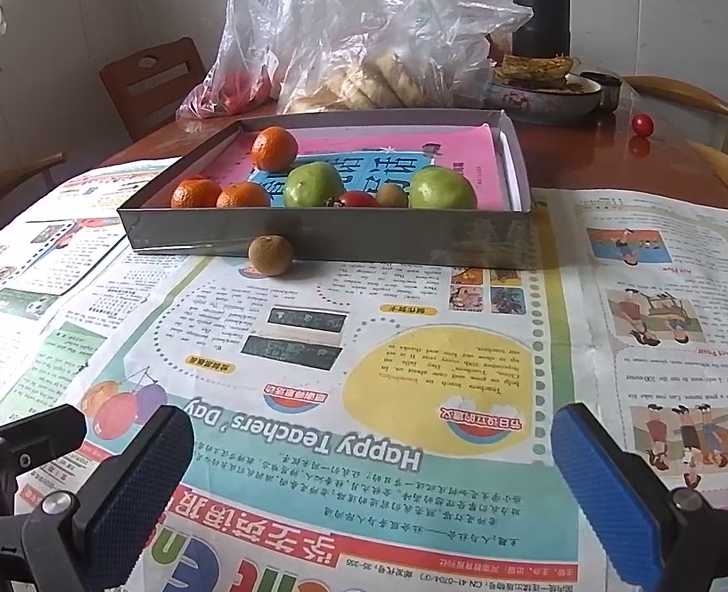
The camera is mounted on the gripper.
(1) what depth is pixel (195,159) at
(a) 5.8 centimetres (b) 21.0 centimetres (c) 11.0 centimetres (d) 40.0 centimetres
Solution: (d) 40.0 centimetres
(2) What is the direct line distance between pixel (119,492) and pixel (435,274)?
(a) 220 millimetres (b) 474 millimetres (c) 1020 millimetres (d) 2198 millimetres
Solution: (a) 220 millimetres
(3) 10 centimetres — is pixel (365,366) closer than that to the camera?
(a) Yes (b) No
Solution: (b) No
